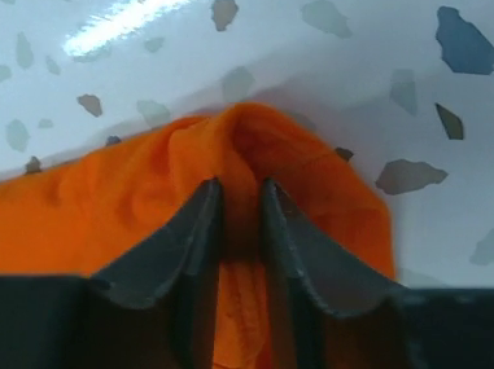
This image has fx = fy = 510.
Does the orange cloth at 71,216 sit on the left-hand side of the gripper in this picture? Yes
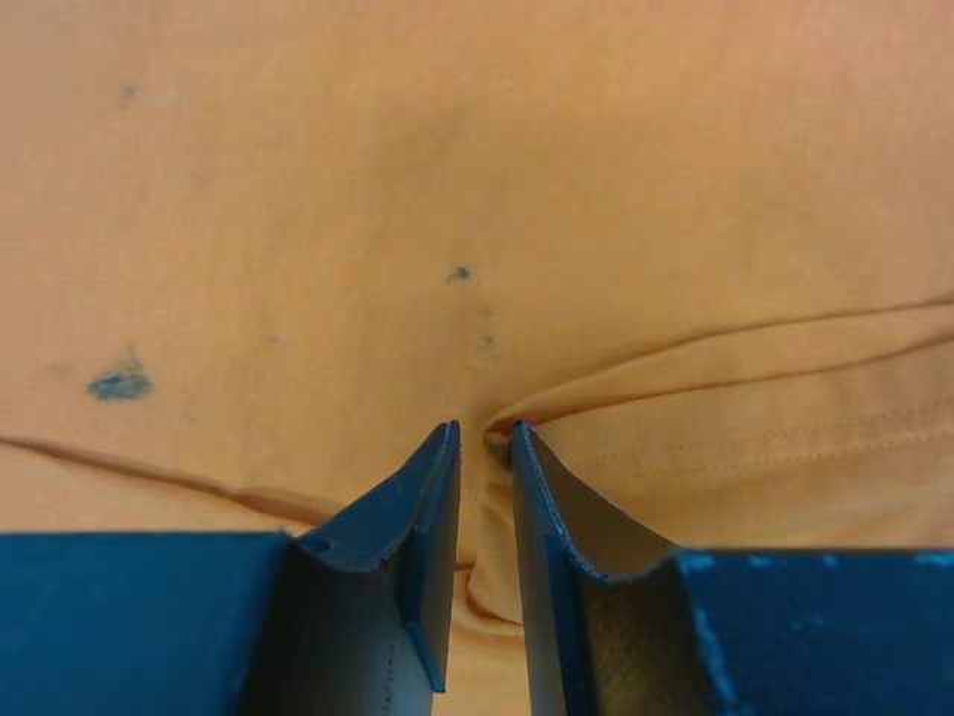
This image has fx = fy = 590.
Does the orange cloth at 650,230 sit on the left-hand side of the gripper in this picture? No
